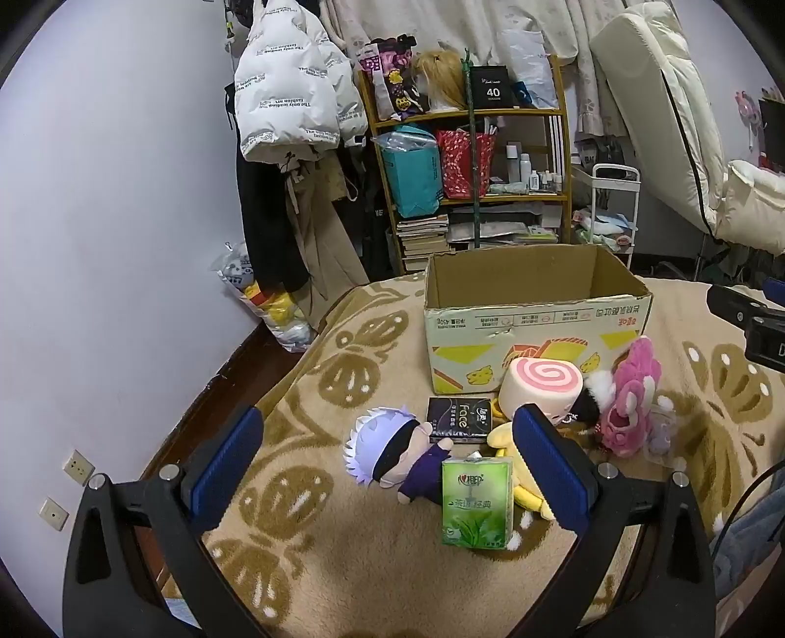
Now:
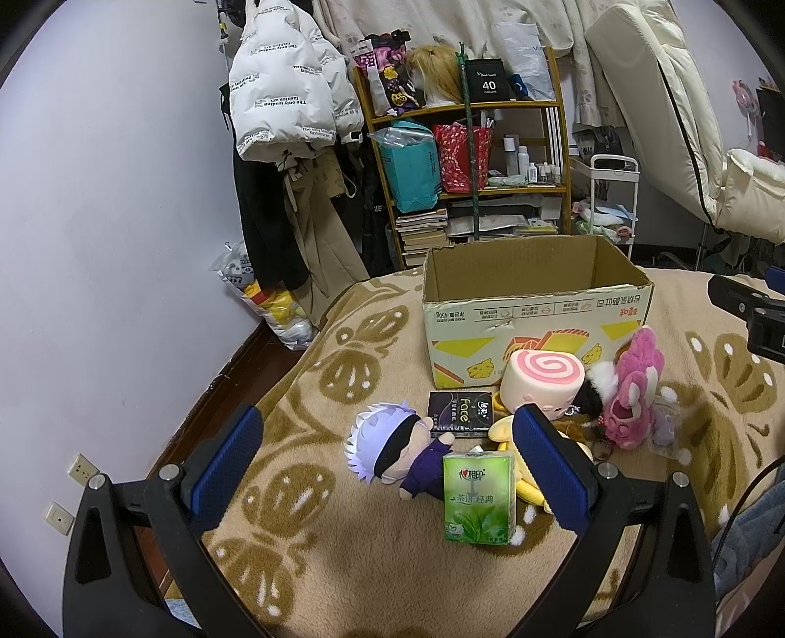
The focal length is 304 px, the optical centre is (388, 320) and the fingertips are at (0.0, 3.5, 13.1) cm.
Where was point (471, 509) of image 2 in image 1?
[469, 514]
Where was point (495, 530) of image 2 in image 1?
[492, 535]
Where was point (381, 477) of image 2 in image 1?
[380, 481]
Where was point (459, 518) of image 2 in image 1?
[457, 523]
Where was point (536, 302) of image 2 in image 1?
[536, 311]
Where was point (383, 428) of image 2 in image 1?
[383, 432]
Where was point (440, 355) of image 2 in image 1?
[440, 360]
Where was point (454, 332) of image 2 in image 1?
[454, 339]
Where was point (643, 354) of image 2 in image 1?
[641, 363]
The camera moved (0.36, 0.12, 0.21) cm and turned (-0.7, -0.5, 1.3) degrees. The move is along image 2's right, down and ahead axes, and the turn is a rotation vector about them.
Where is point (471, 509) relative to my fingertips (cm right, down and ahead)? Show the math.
In image 1: (469, 514)
Lens distortion: too large to triangulate
Depth by eye ≈ 18.3 cm
Right of the camera ≈ 6.0 cm
Down from the camera ≈ 13.7 cm
From the fingertips = (right, down, depth) − fingertips = (6.0, 13.7, 18.3) − (0.0, 3.5, 13.1) = (6.0, 10.2, 5.2) cm
Between the fingers? no
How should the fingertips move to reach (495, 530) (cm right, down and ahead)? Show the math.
In image 1: (492, 535)
Lens distortion: too large to triangulate
Depth by eye ≈ 16.9 cm
Right of the camera ≈ 7.7 cm
Down from the camera ≈ 15.1 cm
From the fingertips = (right, down, depth) − fingertips = (7.7, 15.1, 16.9) − (0.0, 3.5, 13.1) = (7.7, 11.6, 3.8) cm
Between the fingers? no
